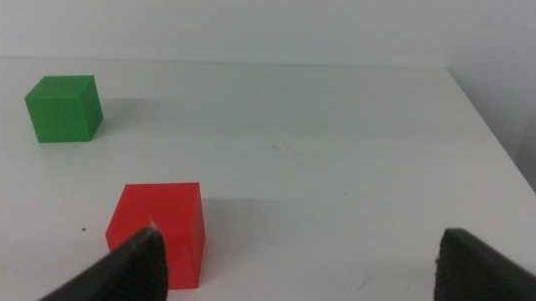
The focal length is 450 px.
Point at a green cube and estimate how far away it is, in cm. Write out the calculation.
Position in the image: (63, 108)
Endpoints: (27, 109), (101, 109)
Size in pixels = 101 − 27 = 74 px
Physical size ≈ 7.0 cm
Depth = focal length × physical size / size in pixels = 450 × 7.0 / 74 = 42.6 cm
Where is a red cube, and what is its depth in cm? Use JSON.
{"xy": [177, 210], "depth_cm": 28.6}
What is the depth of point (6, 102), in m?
0.497
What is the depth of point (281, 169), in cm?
41.3
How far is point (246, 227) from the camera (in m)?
0.346
